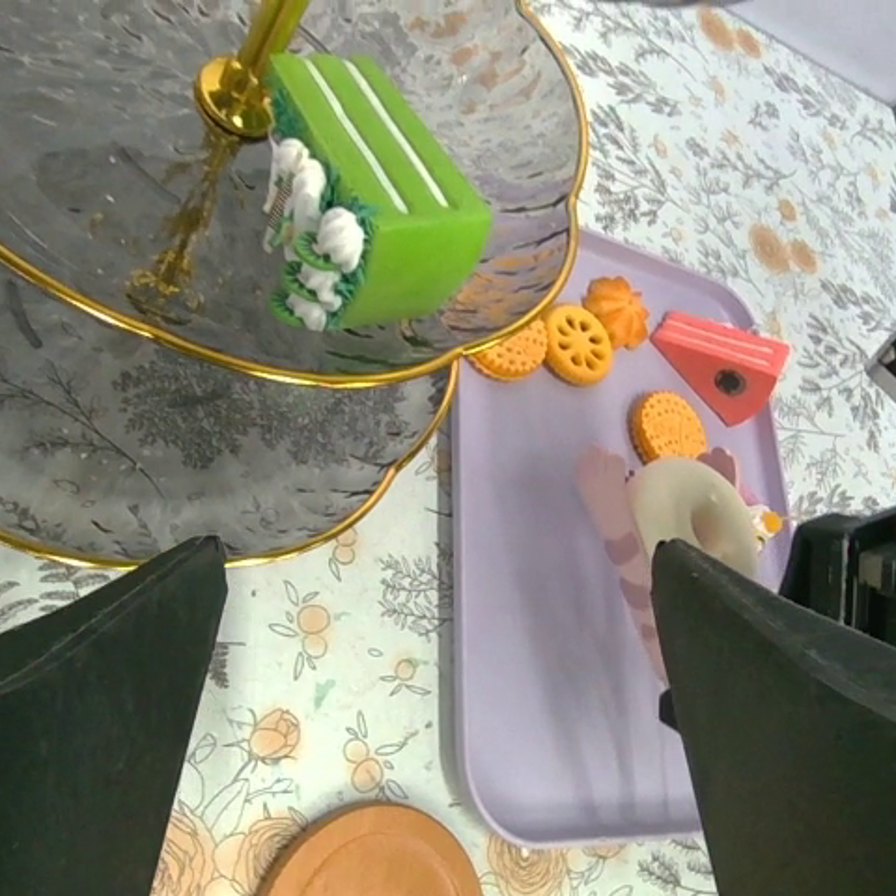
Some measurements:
1. If a horizontal line sweeps down the photo from its top edge, which would it touch first, the green cake or the orange biscuit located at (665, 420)?
[A] the orange biscuit [B] the green cake
[B] the green cake
2. If the photo were rotated 90 degrees counterclockwise, would the green cake appear above or below the orange biscuit?
[A] below [B] above
[A] below
3. From the camera's view, which side of the green cake should I push, left or right, to slide it away from the orange biscuit?
[A] left [B] right
[B] right
4. Were the two exactly the same model, which would appear tinier in this gripper's view, the green cake or the orange biscuit?
[A] the orange biscuit [B] the green cake
[A] the orange biscuit
5. When a scanner sweeps this picture from top to bottom, does it reach the green cake later than the orange biscuit?
[A] yes [B] no
[B] no
